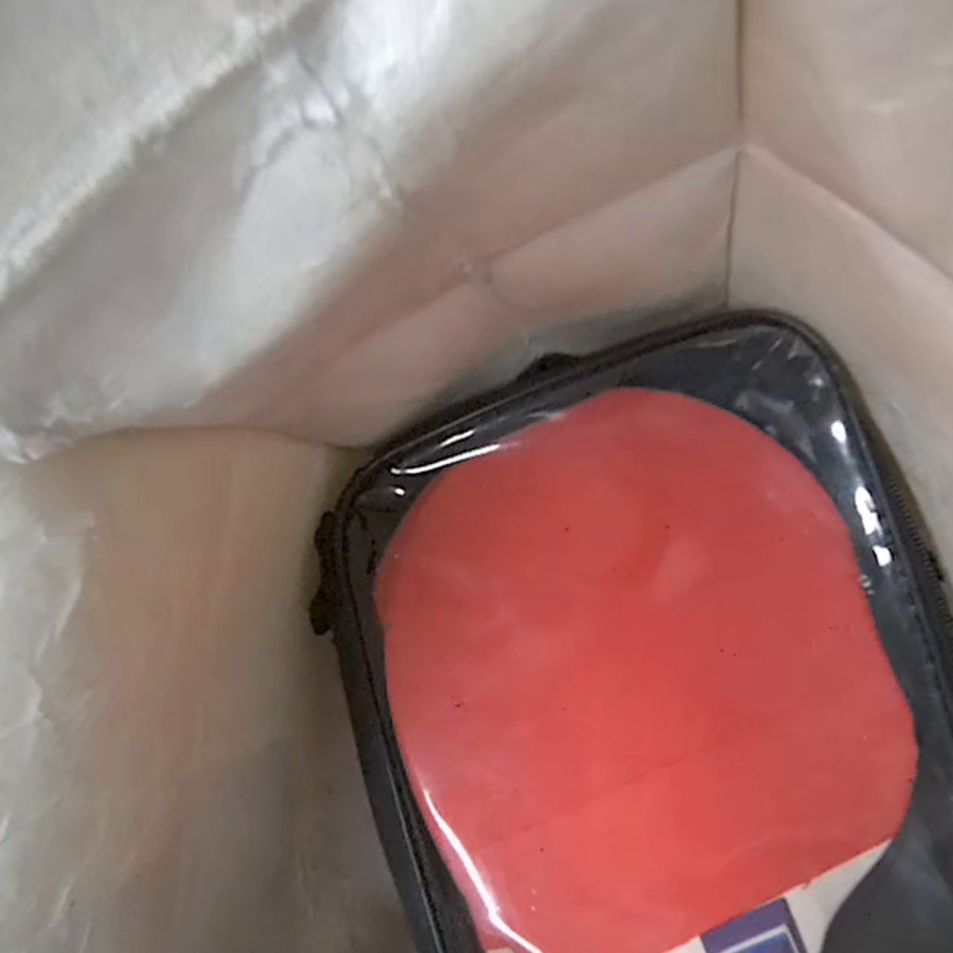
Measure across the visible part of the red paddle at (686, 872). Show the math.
Physical size ≈ 13.7 cm
Edge pixels: (484, 942), (909, 795)
Size in pixels = sqrt((909 - 484)^2 + (942 - 795)^2) = 450 px
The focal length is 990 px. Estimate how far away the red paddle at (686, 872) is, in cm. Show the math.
Depth = focal length * physical size / size in pixels = 990 * 13.7 / 450 = 30.1 cm
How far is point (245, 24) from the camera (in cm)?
11.2
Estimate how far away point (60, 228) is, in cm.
11.9
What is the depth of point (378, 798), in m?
0.309
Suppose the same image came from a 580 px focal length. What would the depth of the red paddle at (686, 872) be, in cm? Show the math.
Depth = focal length * physical size / size in pixels = 580 * 13.7 / 450 = 17.7 cm
